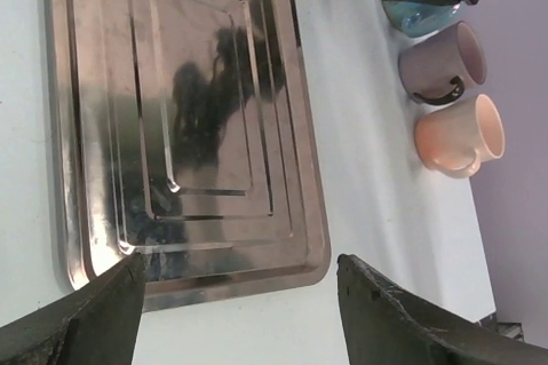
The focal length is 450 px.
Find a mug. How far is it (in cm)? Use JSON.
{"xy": [461, 136], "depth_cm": 56.7}
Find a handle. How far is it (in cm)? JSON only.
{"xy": [459, 90], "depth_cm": 58.1}
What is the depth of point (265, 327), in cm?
38.0
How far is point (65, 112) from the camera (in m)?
0.291
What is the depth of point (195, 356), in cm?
33.0
